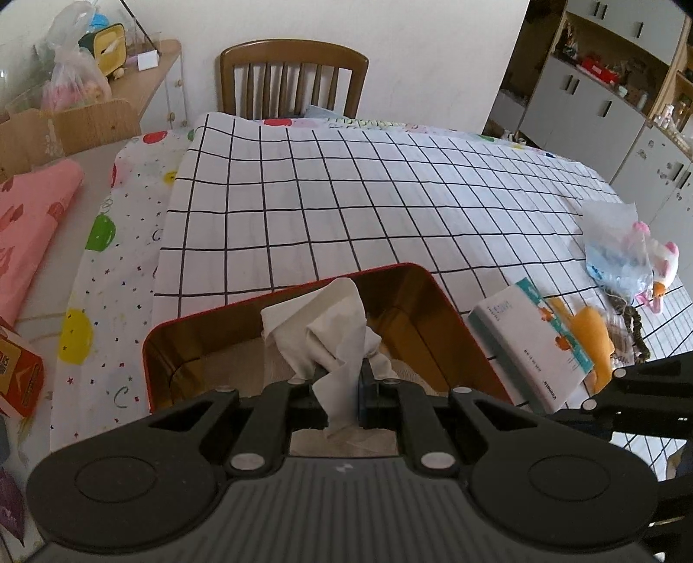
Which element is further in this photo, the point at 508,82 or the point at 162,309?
the point at 508,82

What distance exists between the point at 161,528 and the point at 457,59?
4.729 feet

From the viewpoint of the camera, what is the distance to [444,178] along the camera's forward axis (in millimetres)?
408

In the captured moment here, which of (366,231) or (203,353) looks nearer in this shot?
(203,353)

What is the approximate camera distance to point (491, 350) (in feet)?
0.825

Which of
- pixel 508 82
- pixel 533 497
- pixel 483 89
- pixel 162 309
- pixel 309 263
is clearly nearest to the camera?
pixel 533 497

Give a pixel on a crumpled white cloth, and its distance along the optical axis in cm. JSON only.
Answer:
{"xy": [322, 328], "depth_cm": 13.7}

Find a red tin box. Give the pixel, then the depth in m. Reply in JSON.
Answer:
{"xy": [438, 290], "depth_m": 0.204}

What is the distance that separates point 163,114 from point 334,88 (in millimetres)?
558

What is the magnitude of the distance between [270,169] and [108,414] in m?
0.304

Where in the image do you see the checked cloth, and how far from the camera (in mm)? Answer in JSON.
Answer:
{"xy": [346, 195], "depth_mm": 349}

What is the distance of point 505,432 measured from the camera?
0.209ft

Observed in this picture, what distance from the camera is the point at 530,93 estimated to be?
7.020 feet

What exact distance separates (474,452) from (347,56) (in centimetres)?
103.4

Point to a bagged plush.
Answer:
(627, 256)

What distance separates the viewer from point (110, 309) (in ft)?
0.727

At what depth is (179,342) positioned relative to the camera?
173 mm

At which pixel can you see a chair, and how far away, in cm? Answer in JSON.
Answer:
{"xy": [294, 78], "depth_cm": 89.2}

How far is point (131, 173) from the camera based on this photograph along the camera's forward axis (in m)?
0.317

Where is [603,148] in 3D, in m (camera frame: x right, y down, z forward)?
(1.850, -0.988, 1.569)

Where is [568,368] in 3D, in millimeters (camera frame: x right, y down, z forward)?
(197, 70, 226)

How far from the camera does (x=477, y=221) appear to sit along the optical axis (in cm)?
36.1

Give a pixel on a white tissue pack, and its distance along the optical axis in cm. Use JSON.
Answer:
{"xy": [532, 341], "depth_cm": 23.8}
